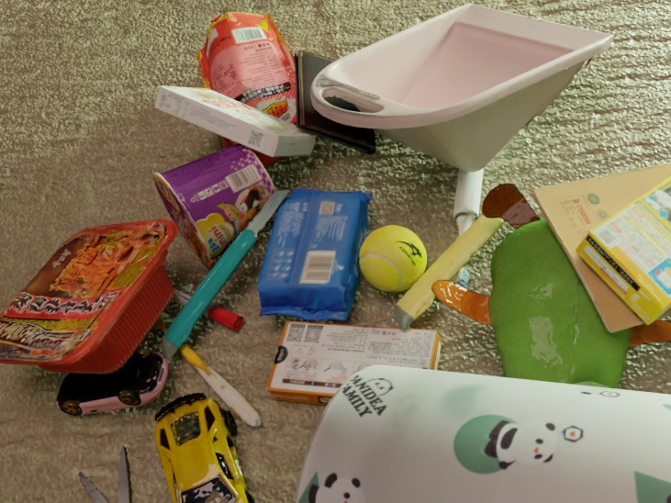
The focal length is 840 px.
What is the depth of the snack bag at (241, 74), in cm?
99.8
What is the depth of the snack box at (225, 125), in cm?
91.2
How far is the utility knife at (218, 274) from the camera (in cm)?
84.5
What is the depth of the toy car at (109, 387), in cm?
82.2
